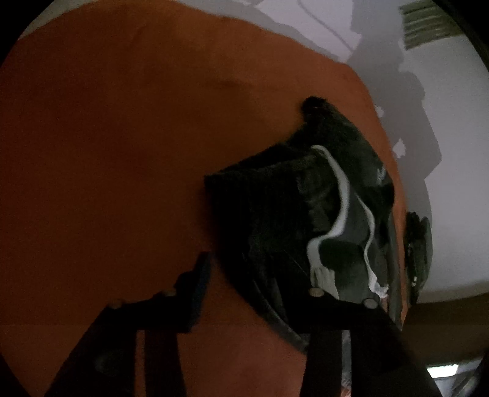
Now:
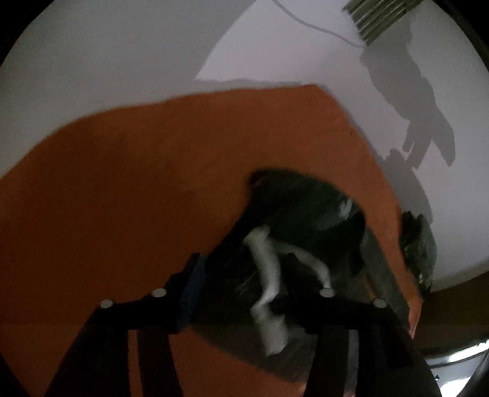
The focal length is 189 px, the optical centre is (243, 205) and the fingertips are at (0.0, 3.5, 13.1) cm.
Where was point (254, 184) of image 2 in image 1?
[307, 112]
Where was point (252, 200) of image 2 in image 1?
[306, 125]
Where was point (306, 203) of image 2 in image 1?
[357, 148]
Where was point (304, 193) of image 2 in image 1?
[351, 139]
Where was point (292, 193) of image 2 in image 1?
[341, 133]
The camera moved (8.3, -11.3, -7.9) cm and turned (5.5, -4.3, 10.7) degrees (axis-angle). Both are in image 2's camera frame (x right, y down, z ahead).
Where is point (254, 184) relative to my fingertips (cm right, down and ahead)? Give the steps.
Match in image 1: (307, 112)
Lens distortion: too large to triangulate
Estimated depth ~ 37.3 cm
Right of the camera = (x - centre x) * depth / focal length = (254 - 243) * 37.3 / 189 = 2.2 cm
Down from the camera = (y - centre y) * depth / focal length = (184 - 205) * 37.3 / 189 = -4.1 cm
From the fingertips = (right, down, depth) - fingertips = (2.2, -4.1, 37.3) - (0.0, 3.5, 13.1) = (2.2, -7.6, 24.2) cm
Between the fingers? no
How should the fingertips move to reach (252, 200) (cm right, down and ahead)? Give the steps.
Match in image 1: (306, 125)
Lens distortion: too large to triangulate
Estimated depth ~ 35.5 cm
Right of the camera ~ 1.8 cm
Down from the camera ~ -0.8 cm
From the fingertips = (right, down, depth) - fingertips = (1.8, -0.8, 35.5) - (0.0, 3.5, 13.1) = (1.8, -4.3, 22.4) cm
Between the fingers? no
